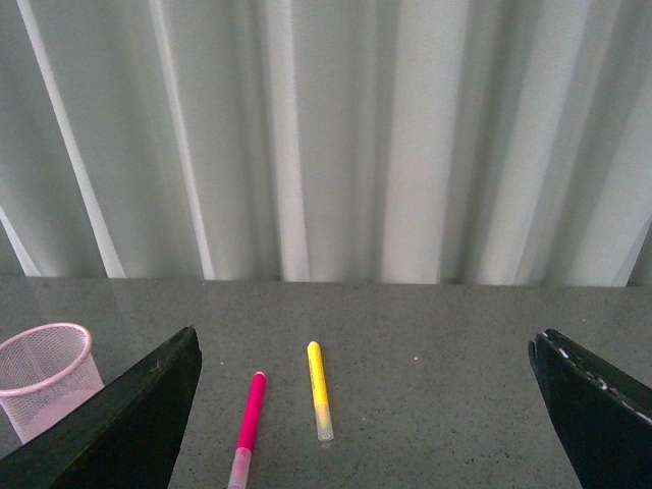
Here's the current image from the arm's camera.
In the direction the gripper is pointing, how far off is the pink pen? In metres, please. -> 0.230
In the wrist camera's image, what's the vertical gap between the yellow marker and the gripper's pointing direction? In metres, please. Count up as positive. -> -0.283
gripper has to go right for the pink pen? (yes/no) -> No
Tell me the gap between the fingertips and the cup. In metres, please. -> 0.427
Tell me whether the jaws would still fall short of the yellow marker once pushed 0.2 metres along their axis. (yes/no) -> Yes
